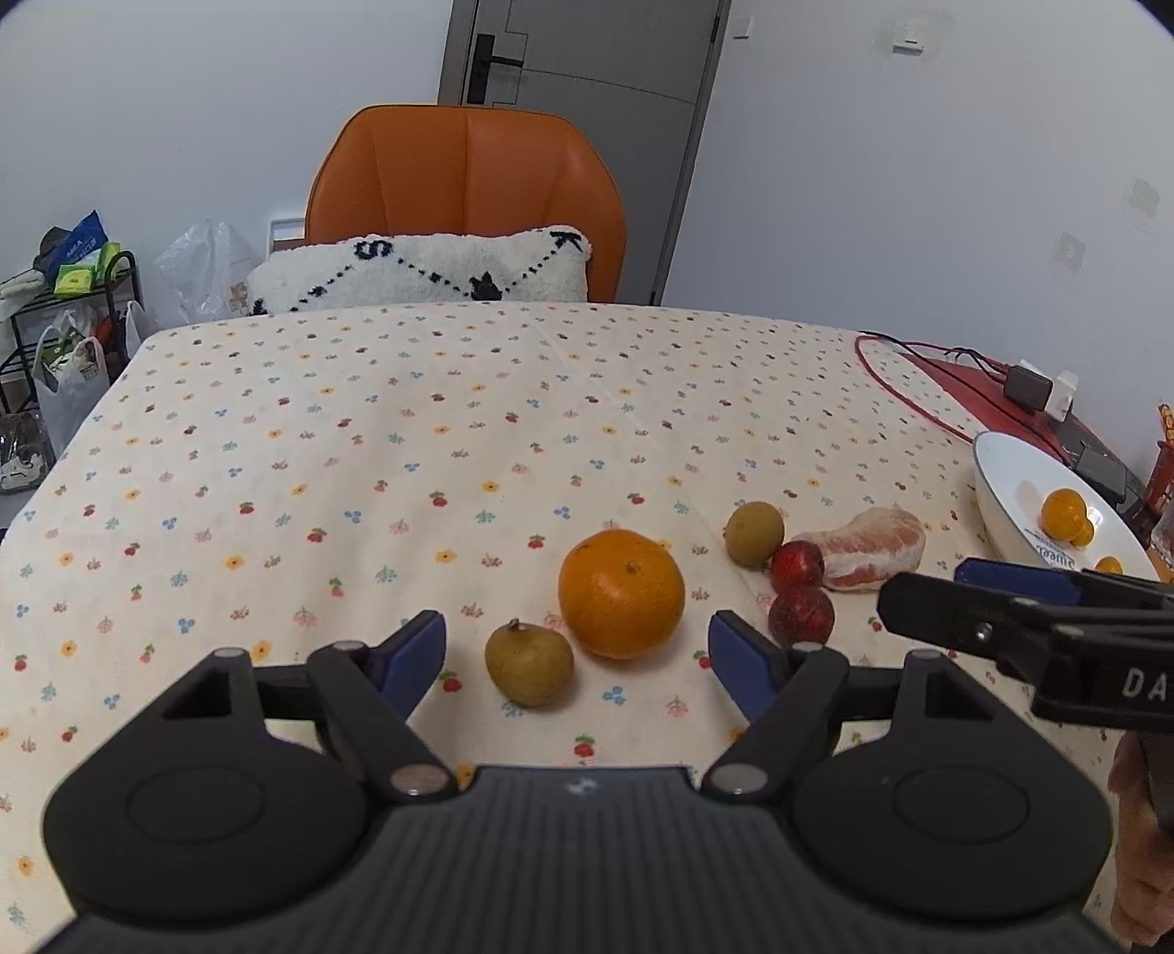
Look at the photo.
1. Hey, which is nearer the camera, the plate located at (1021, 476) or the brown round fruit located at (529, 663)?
brown round fruit
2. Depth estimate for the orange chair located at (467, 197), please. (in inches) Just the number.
28.8
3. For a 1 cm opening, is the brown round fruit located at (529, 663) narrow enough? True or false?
false
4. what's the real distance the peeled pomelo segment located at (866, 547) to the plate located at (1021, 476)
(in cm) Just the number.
23.0
